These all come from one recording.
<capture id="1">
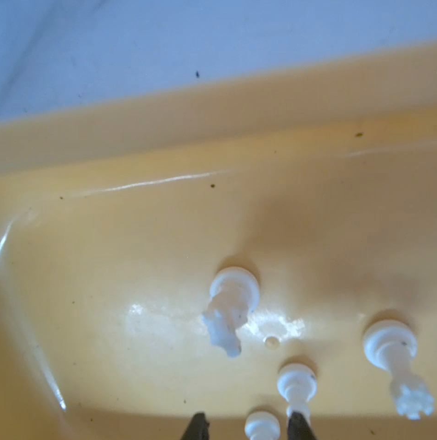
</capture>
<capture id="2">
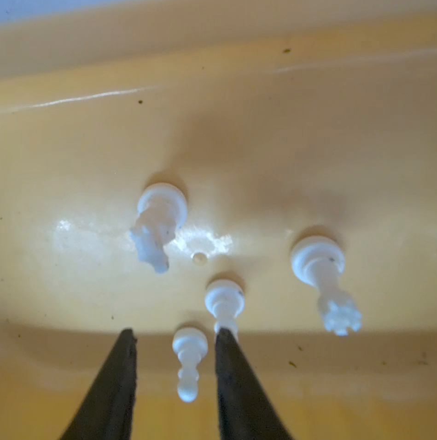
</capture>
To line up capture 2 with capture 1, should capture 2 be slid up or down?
Down.
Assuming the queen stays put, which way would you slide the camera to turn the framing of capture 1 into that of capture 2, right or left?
Right.
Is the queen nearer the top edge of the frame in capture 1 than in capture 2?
No.
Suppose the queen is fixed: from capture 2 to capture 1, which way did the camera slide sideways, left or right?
Left.
